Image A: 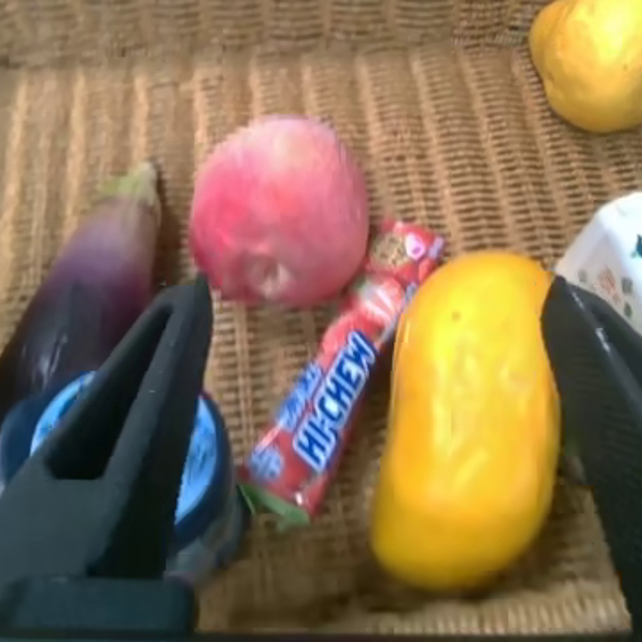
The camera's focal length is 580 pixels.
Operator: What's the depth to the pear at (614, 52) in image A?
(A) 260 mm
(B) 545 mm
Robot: (A)
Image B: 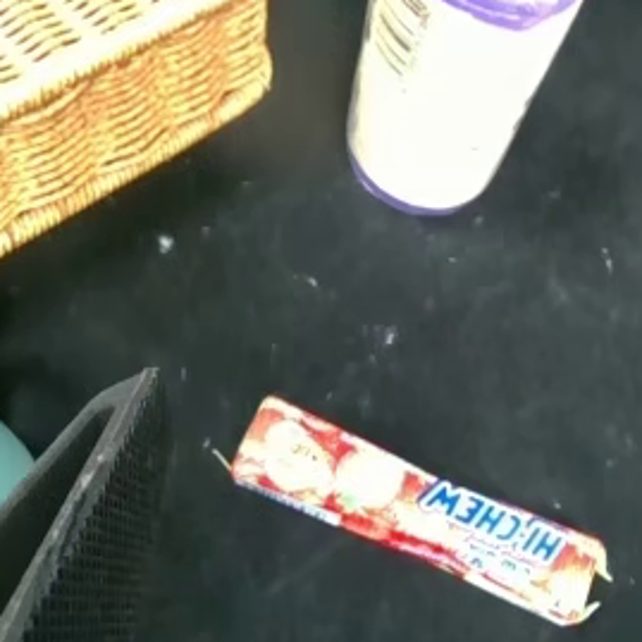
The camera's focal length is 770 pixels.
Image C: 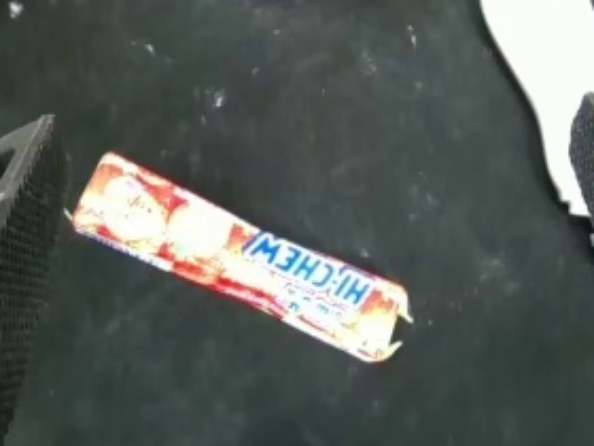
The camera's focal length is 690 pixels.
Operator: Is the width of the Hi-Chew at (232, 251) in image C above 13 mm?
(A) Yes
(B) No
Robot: (A)
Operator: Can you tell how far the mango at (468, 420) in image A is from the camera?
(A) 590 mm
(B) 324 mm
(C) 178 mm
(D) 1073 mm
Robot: (C)
